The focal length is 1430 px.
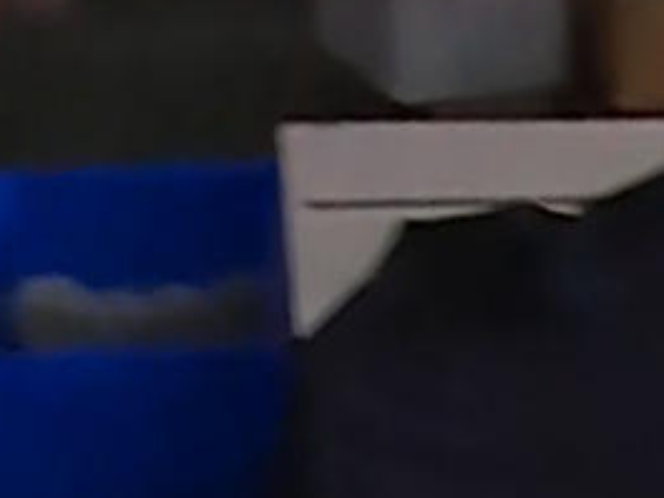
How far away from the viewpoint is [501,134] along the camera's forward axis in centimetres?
138.8

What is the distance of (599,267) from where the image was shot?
3.756 feet

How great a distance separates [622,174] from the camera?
1330 mm

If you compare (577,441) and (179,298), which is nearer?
(577,441)

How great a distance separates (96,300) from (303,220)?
2.470 ft

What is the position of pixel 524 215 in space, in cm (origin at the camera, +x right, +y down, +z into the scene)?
(15.9, -2.8, 117.4)

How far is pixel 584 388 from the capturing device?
41.54 inches

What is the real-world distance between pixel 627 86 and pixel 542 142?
1.108m

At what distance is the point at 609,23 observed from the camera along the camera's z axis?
7.694 feet

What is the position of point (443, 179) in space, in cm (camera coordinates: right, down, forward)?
(10.7, -6.6, 135.7)

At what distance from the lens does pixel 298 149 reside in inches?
53.25

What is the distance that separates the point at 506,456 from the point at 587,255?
19.1cm

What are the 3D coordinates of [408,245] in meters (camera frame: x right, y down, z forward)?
(0.063, -0.003, 1.167)

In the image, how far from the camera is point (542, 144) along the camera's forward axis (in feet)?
4.486

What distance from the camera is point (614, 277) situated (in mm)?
1115

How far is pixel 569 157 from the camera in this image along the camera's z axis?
135.5 cm

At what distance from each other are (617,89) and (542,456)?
4.895 ft

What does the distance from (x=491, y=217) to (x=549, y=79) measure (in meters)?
1.307

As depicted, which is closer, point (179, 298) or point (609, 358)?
point (609, 358)

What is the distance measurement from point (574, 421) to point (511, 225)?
20.3 cm
